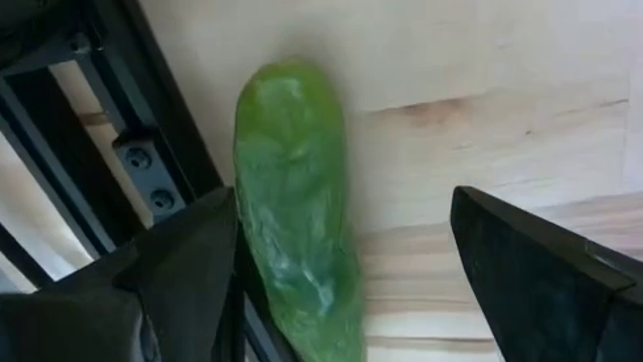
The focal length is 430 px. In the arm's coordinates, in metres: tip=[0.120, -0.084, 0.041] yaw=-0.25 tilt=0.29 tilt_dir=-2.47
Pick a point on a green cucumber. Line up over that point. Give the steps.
Green cucumber: pixel (290, 145)
Where the gripper would land: (360, 100)
Gap right in the picture ≈ -0.020 m
Gap up in the picture ≈ -0.002 m
Picture right, in the arm's axes = (cos(yaw), sin(yaw)) = (cos(-0.25), sin(-0.25)) = (0.969, -0.247)
Picture up, in the arm's axes = (-sin(yaw), cos(yaw)) = (0.247, 0.969)
Move = gap right × picture right + gap up × picture up = -0.020 × (0.969, -0.247) + (-0.002) × (0.247, 0.969) = (-0.020, 0.003) m
Goal = tip + move = (0.120, -0.084) + (-0.020, 0.003) = (0.100, -0.081) m
Length of the move = √((-0.020)² + 0.003²) = 0.02022 m
Already lined up (within 0.02 m)? 0.02022 ≥ 0.02, so no
